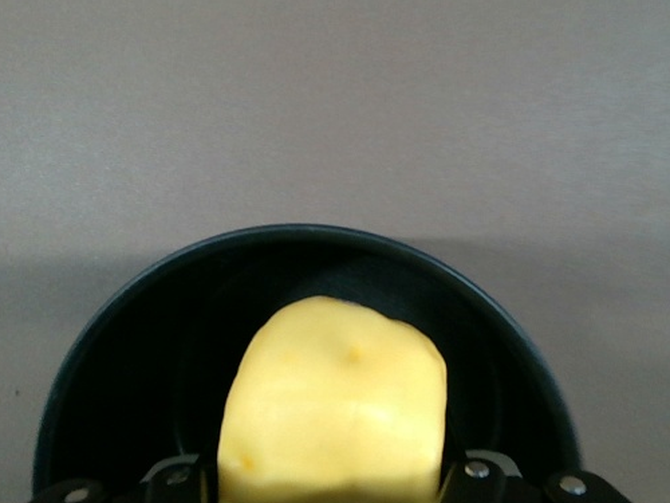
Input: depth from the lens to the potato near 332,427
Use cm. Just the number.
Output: 11.8
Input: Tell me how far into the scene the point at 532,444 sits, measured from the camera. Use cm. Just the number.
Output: 18.1
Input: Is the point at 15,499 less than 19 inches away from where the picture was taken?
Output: Yep.
